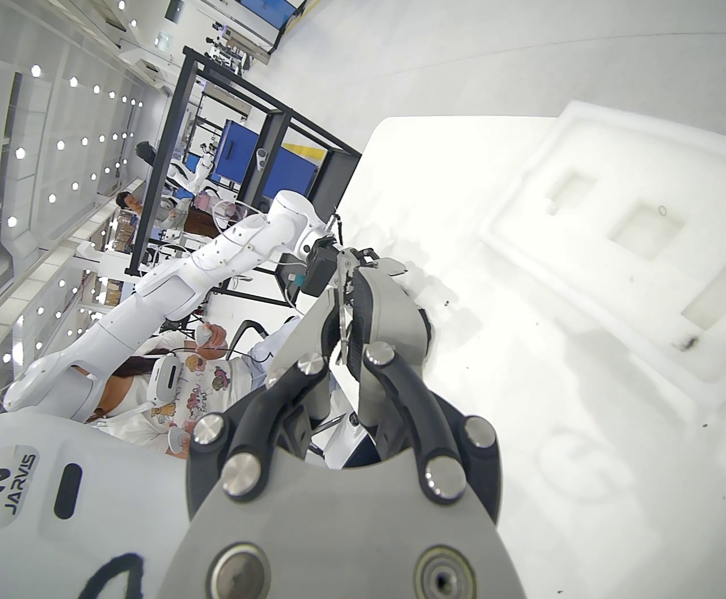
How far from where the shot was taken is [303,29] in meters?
3.825

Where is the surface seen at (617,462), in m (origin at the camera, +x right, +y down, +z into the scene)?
(0.268, 0.174, 0.245)

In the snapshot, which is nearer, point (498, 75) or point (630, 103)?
point (630, 103)

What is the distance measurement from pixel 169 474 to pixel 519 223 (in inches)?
24.67

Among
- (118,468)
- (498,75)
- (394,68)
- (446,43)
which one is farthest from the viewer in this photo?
(394,68)

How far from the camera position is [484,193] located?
43.1 centimetres

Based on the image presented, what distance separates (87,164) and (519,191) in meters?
7.082

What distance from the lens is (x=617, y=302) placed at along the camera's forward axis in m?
0.252

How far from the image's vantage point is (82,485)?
30.7cm

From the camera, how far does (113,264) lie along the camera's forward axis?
14.838 ft

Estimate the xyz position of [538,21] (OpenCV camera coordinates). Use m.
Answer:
(0.771, -1.109, 0.994)

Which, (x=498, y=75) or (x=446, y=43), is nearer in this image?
(x=498, y=75)

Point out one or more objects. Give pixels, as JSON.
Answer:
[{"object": "thin flat metal key", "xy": [343, 307]}]

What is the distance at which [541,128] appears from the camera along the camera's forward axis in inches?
14.71

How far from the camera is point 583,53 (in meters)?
0.845

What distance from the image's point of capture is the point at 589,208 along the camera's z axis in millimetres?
289

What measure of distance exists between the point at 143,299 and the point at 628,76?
4.771 feet

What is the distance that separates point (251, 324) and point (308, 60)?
3.586 meters
